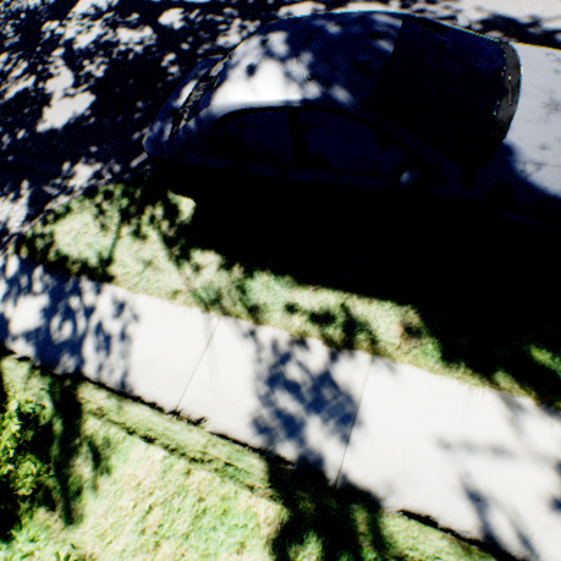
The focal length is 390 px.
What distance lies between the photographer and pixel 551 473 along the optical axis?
275cm

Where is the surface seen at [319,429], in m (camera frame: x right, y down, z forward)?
(0.36, 1.36, 3.46)

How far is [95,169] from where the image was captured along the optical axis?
687 centimetres

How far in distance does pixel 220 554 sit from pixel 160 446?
3.87 ft

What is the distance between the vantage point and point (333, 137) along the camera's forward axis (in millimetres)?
3446

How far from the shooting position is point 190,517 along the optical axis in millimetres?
3536

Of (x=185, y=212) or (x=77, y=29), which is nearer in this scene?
(x=185, y=212)

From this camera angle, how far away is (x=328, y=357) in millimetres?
3777

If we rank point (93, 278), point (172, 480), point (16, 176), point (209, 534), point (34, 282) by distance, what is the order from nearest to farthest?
1. point (209, 534)
2. point (172, 480)
3. point (93, 278)
4. point (34, 282)
5. point (16, 176)

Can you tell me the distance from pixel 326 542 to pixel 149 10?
10959 millimetres

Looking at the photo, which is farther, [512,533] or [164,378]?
[164,378]

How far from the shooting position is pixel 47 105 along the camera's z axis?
864 centimetres

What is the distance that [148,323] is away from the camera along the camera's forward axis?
4.73 meters

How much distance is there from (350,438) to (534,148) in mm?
2823

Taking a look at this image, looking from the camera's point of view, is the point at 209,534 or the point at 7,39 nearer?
the point at 209,534

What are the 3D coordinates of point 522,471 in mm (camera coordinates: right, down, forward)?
(1842, 1457, 2812)

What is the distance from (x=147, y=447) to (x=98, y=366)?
1214 millimetres

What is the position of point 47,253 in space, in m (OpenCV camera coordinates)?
(-3.45, -0.37, 6.01)

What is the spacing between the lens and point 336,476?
10.6 feet

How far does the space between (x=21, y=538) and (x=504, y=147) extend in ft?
19.2

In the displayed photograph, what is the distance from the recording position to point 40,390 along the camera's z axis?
475 cm

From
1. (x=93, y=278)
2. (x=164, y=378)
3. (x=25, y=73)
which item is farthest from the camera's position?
(x=25, y=73)

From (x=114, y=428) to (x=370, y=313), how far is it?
303cm
